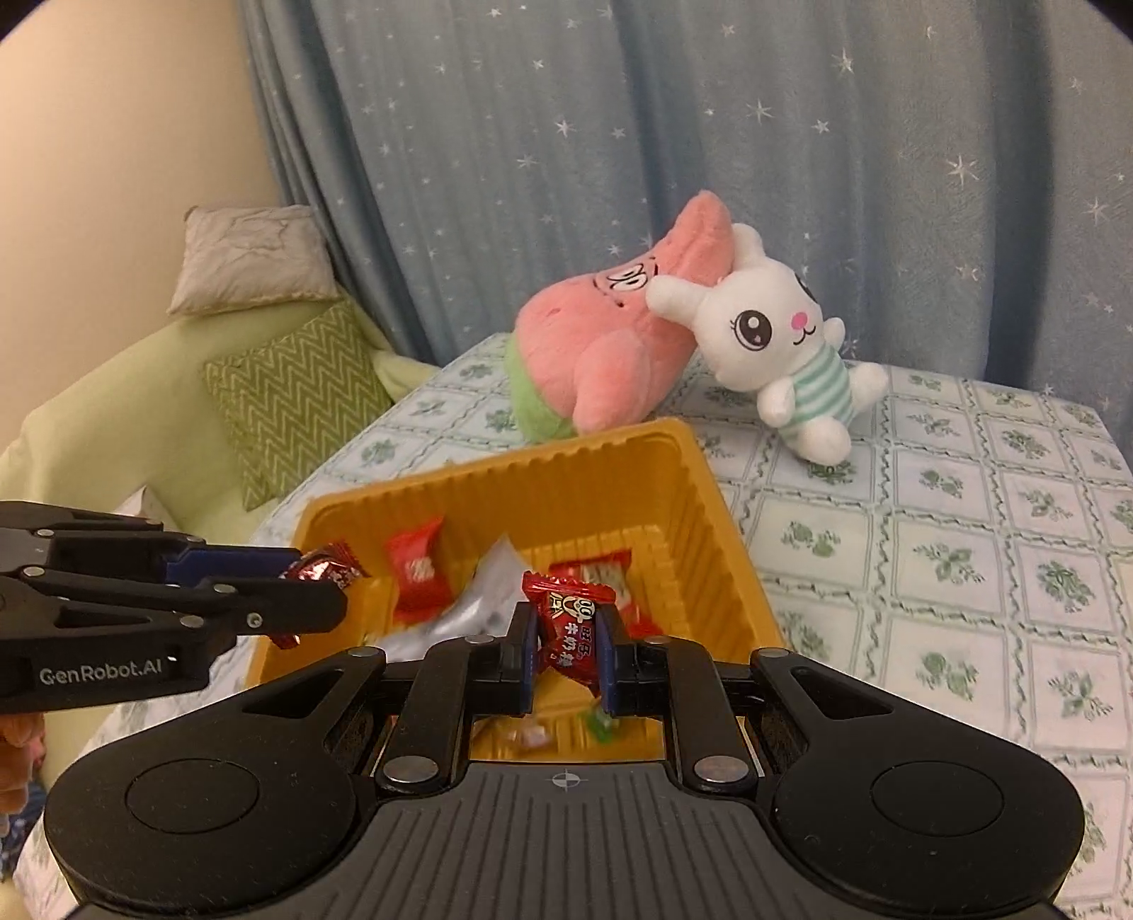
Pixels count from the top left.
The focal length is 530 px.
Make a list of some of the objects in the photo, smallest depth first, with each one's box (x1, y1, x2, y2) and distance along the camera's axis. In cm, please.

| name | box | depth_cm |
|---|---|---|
| white bunny plush toy | [646, 224, 888, 466] | 34.1 |
| yellow plastic bin | [249, 419, 782, 762] | 34.4 |
| pink plush toy | [506, 191, 734, 442] | 37.0 |
| beige pillow | [113, 485, 181, 532] | 89.0 |
| beige pillow | [168, 205, 339, 316] | 101.4 |
| green patterned pillow | [203, 303, 392, 510] | 104.8 |

